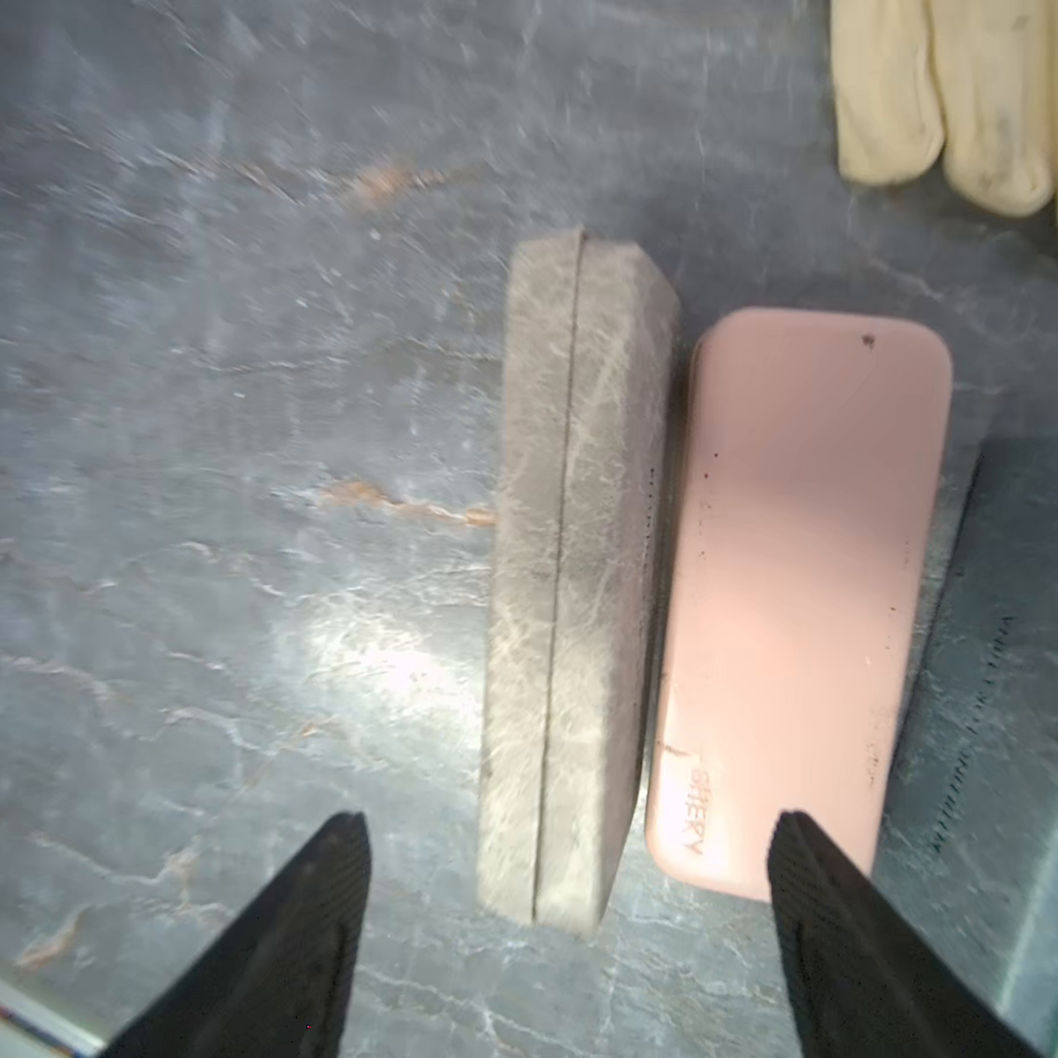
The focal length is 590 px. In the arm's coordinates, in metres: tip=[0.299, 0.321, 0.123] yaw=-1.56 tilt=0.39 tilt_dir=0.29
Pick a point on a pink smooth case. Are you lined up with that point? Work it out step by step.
Pink smooth case: pixel (819, 406)
Where the gripper would land: (586, 723)
Offset right in the image ≈ 0.061 m
Offset up in the image ≈ 0.072 m
Image right, in the arm's axes = (cos(yaw), sin(yaw)) = (cos(-1.56), sin(-1.56)) = (0.011, -1.000)
Image up, in the arm's axes = (-sin(yaw), cos(yaw)) = (1.000, 0.011)
Move = offset right × image right + offset up × image up = 0.061 × (0.011, -1.000) + 0.072 × (1.000, 0.011) = (0.073, -0.060) m
Goal = tip + move = (0.299, 0.321) + (0.073, -0.060) = (0.372, 0.261) m
Distance to move = √(0.073² + (-0.060)²) = 0.094 m
Lined up (within 0.02 m)? 0.094 ≥ 0.02, so no
